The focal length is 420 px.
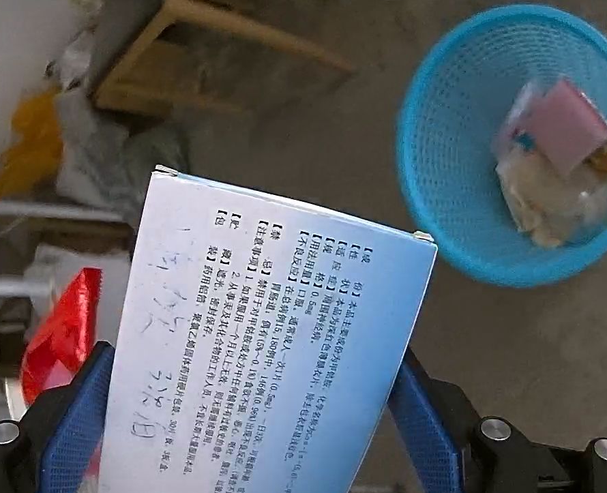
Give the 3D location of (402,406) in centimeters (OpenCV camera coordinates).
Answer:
(2.6, 4.0, 9.9)

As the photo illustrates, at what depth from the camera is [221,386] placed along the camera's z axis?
97 millimetres

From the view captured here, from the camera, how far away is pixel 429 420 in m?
0.08

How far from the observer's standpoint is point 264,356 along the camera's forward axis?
0.323 ft

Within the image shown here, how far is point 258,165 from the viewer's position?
3.167 feet

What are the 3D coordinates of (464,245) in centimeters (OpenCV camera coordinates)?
(13.5, -0.1, 33.3)

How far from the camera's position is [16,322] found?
200.7 centimetres

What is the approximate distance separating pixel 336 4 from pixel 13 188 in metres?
1.48

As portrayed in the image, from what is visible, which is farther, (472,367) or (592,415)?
(472,367)

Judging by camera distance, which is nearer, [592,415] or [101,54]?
[592,415]

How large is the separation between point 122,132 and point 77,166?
330 mm

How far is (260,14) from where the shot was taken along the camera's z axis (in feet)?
3.19

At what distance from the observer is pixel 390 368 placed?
0.10 meters

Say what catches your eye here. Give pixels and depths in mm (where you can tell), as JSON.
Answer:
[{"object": "flat white-and-blue cardboard medicine box", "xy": [262, 378], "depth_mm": 99}, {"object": "pink packet", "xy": [575, 119]}, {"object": "blue basket", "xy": [453, 133], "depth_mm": 358}]

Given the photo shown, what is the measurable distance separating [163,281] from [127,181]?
46.63 inches

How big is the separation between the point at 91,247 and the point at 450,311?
145.1 cm

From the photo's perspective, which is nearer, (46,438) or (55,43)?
(46,438)

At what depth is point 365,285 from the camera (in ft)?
0.33
